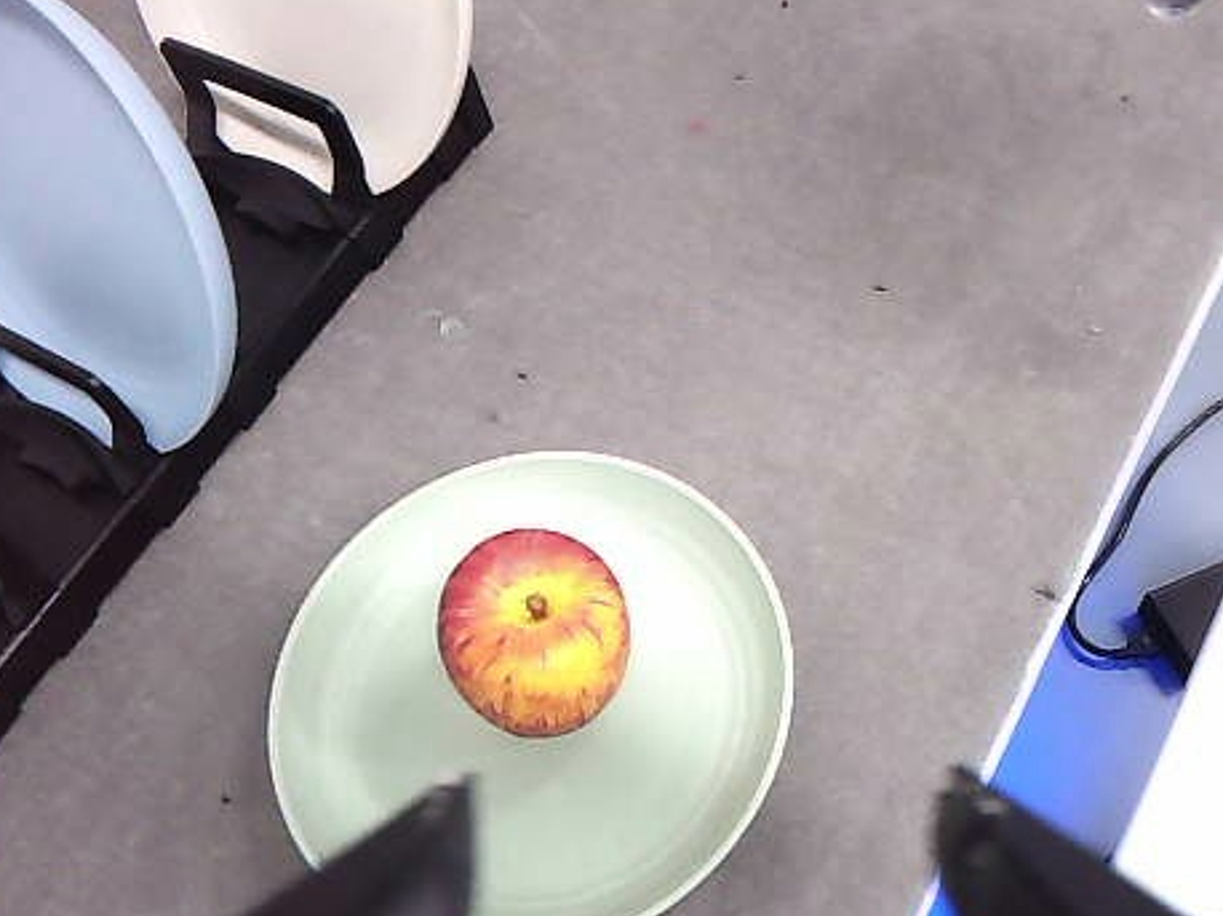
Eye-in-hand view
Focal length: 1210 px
A gripper closing on the apple at x=535, y=628 needs an opening of about 65 mm.
Between the plate at x=690, y=698 and the apple at x=535, y=628, the one lying at greater depth is the plate.
